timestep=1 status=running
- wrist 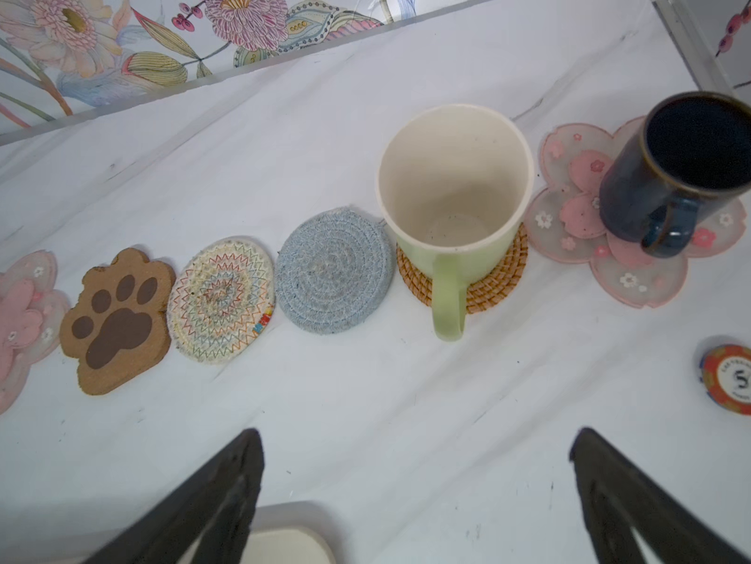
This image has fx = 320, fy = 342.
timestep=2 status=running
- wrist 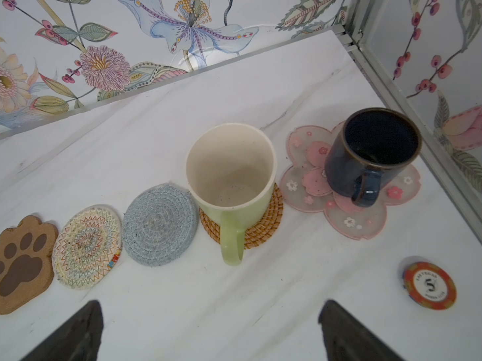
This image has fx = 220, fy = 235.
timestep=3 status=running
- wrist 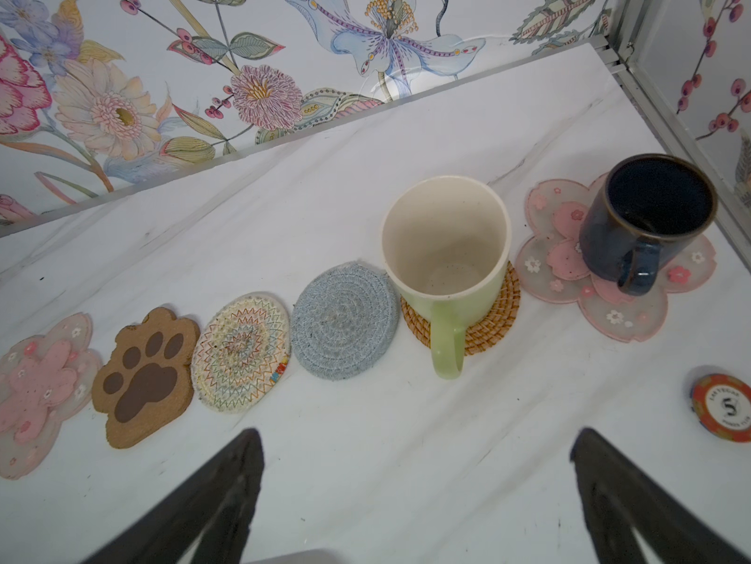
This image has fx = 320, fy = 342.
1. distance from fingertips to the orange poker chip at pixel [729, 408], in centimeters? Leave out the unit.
24.5
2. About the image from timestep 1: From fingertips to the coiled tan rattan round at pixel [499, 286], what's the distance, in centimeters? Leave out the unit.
17.1
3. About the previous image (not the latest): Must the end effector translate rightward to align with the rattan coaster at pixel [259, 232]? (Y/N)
Y
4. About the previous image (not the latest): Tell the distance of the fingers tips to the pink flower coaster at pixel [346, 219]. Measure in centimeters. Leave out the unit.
22.8
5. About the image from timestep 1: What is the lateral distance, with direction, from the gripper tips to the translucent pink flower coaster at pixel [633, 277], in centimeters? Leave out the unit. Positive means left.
-16.5
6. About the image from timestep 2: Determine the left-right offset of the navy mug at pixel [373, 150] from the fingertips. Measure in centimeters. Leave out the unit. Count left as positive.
-18.3
